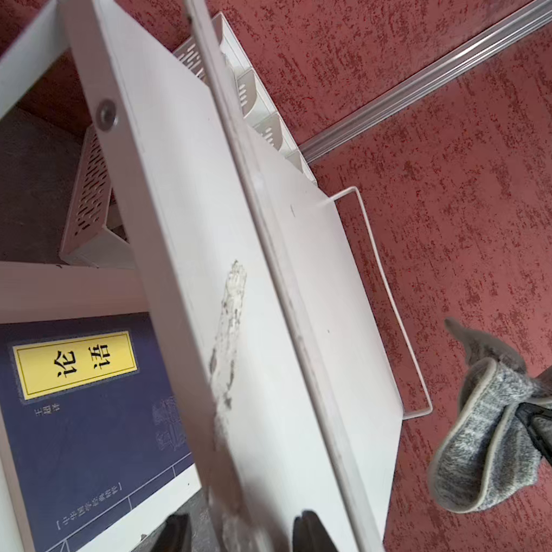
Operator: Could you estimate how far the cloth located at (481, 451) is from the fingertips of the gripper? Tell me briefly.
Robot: The cloth located at (481, 451) is 30.1 centimetres away.
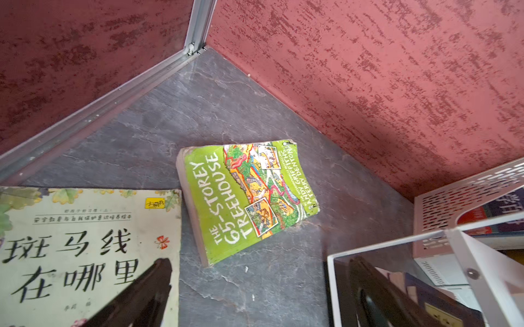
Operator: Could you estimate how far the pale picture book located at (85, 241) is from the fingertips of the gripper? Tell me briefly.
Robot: The pale picture book located at (85, 241) is 17.1 centimetres away.
